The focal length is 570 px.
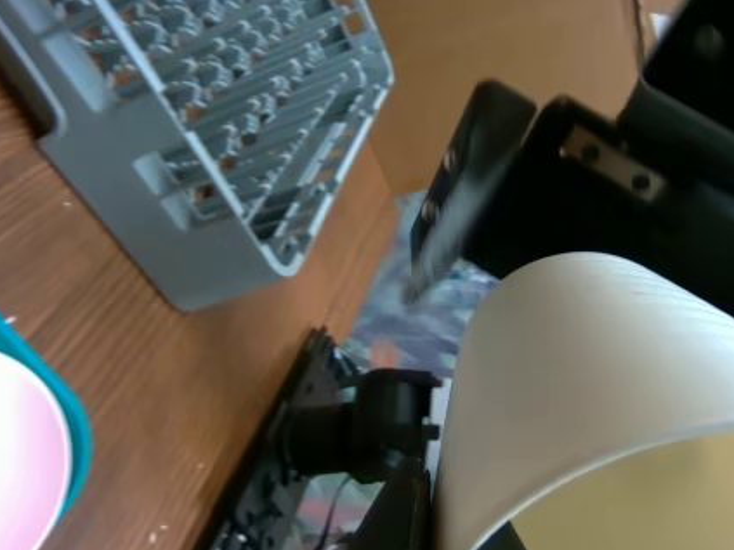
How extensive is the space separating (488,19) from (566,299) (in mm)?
797

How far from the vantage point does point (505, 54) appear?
0.81m

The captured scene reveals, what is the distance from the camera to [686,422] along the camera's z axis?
0.184 ft

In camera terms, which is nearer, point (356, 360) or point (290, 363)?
point (290, 363)

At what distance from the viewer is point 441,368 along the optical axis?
1192mm

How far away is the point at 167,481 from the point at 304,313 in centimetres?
25.8

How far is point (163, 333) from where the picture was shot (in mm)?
469

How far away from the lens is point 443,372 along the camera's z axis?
1.19 metres

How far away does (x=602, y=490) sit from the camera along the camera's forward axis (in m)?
0.12

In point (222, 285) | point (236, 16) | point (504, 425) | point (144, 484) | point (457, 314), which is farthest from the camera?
point (457, 314)

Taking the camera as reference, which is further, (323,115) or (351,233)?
(351,233)

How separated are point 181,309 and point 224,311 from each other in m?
0.06

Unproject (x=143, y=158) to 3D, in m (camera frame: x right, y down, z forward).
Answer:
(-0.151, -0.079, 0.406)

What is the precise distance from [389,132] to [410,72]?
106 mm

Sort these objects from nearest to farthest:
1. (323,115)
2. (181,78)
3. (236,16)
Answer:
(181,78)
(236,16)
(323,115)

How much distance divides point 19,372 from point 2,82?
0.675ft

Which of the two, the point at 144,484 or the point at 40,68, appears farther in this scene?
the point at 144,484

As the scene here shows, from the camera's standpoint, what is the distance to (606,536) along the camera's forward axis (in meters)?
0.11

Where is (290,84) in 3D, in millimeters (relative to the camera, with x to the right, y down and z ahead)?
(-88, -225, 683)

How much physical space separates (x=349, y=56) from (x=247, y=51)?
17.4 cm

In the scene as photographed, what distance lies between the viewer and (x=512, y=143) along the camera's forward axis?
162mm

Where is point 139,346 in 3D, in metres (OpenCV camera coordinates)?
(-0.169, 0.054, 0.447)

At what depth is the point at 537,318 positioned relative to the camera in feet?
0.32
